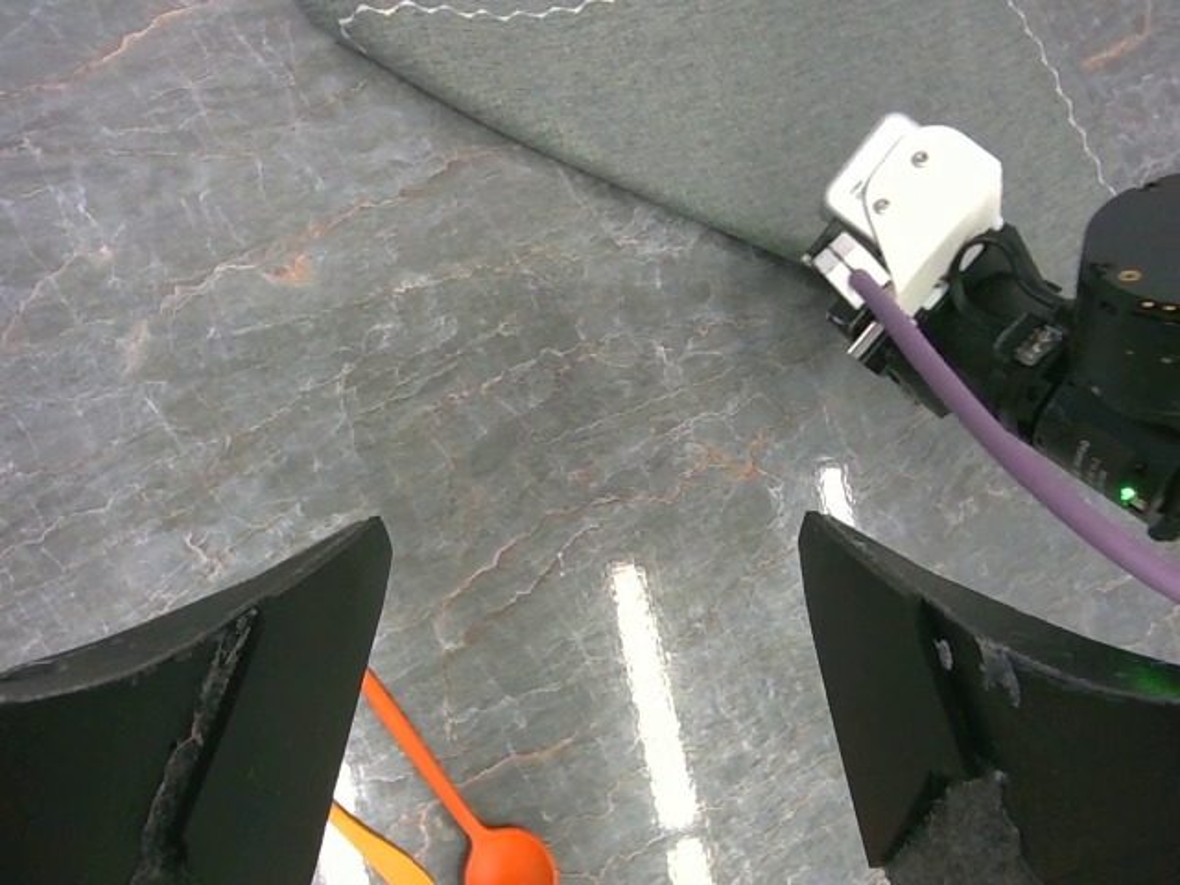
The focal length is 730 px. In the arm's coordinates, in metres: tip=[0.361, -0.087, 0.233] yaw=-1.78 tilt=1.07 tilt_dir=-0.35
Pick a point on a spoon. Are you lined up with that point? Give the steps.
Spoon: at (509, 856)
Going straight down, the gripper lands at: (487, 558)
Gap right in the image ≈ 0.013 m
Gap up in the image ≈ -0.139 m
Image right, in the arm's axes = (cos(yaw), sin(yaw)) = (cos(-1.78), sin(-1.78)) = (-0.208, -0.978)
Image up, in the arm's axes = (-sin(yaw), cos(yaw)) = (0.978, -0.208)
Move = gap right * image right + gap up * image up = 0.013 * (-0.208, -0.978) + (-0.139) * (0.978, -0.208) = (-0.139, 0.016) m
Goal = tip + move = (0.361, -0.087) + (-0.139, 0.016) = (0.222, -0.071) m
Length of the move = sqrt((-0.139)^2 + 0.016^2) = 0.140 m
Lined up (within 0.02 m)? 0.140 >= 0.02, so no
